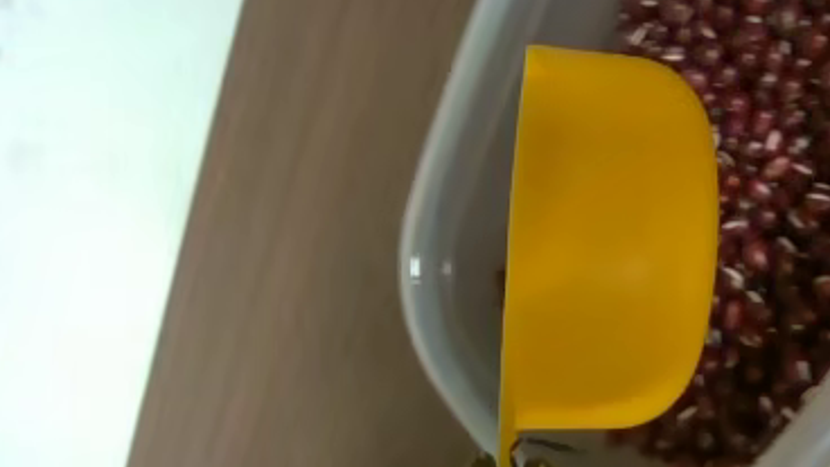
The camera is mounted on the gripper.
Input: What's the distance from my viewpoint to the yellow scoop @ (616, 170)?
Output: 10.4 centimeters.
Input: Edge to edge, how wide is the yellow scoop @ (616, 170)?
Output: 3.0 centimeters.
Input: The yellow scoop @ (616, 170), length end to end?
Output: 5.5 centimeters.
